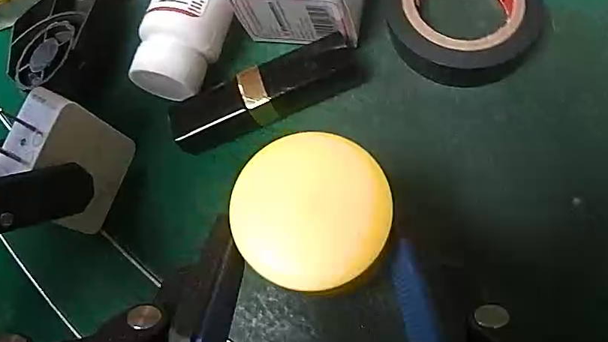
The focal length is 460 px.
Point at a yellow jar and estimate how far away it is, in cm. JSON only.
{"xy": [311, 211], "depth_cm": 10.5}
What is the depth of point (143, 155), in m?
0.18
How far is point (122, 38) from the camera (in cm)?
21.3
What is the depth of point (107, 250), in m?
0.17
